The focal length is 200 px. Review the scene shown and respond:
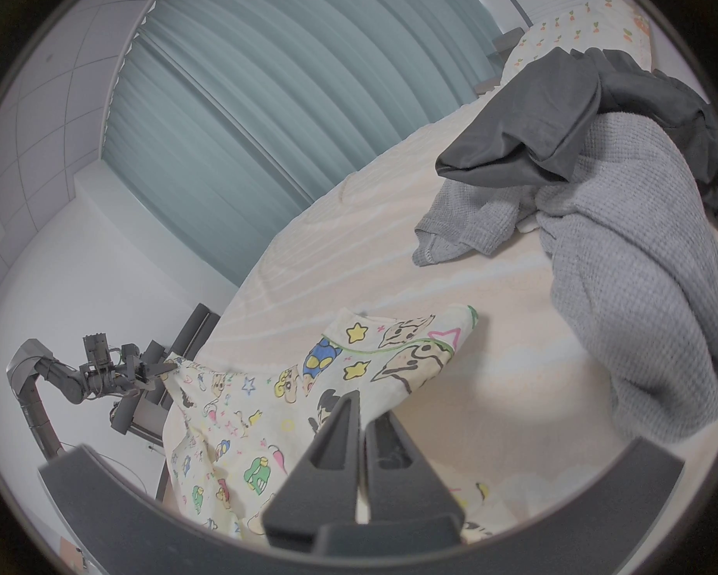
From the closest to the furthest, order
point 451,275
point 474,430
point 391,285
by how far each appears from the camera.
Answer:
1. point 474,430
2. point 451,275
3. point 391,285

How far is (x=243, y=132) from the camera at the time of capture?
106.9cm

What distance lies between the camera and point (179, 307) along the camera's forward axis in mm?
1789

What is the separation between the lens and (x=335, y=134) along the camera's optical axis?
1.07m

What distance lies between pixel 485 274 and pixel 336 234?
14.87 inches

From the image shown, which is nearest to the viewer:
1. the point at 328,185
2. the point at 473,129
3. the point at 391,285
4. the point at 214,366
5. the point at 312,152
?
the point at 473,129

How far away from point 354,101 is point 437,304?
1.34 m

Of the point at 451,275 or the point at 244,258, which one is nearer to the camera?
the point at 451,275

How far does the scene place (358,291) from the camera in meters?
0.26

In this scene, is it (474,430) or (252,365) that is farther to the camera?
(252,365)

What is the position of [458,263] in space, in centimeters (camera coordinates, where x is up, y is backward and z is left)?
(2.3, -18.1, -9.5)

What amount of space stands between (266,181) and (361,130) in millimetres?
804

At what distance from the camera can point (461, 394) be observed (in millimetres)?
114

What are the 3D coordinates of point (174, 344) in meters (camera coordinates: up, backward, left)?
(-0.604, -1.603, 1.956)

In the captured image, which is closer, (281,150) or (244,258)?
(281,150)

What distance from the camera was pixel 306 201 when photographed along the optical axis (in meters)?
1.45

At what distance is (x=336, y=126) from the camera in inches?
40.86

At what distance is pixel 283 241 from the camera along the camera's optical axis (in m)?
1.00

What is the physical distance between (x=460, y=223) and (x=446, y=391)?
0.530 feet

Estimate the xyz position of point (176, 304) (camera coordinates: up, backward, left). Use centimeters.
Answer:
(-19.1, -176.6, 205.0)

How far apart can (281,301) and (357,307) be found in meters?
0.26

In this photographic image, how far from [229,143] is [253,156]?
23.0 centimetres

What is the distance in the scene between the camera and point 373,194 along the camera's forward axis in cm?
48.7
